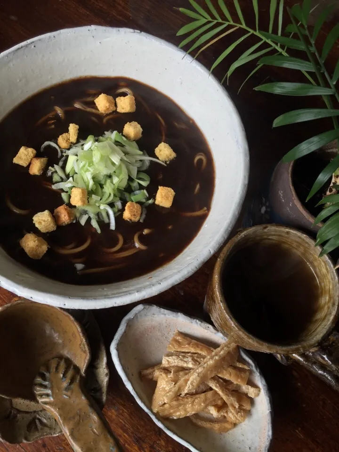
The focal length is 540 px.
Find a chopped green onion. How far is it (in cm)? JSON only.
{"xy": [104, 176], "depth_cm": 47.1}
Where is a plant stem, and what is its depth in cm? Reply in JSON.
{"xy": [268, 42], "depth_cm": 41.8}
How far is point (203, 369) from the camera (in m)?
0.454
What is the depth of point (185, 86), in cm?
48.9
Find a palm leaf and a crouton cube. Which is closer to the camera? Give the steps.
Palm leaf: at (294, 89), depth ≈ 38.3 cm
Crouton cube: at (34, 246), depth ≈ 45.5 cm
Depths: 38.3 < 45.5
Closer to the camera: palm leaf
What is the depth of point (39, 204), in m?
0.482
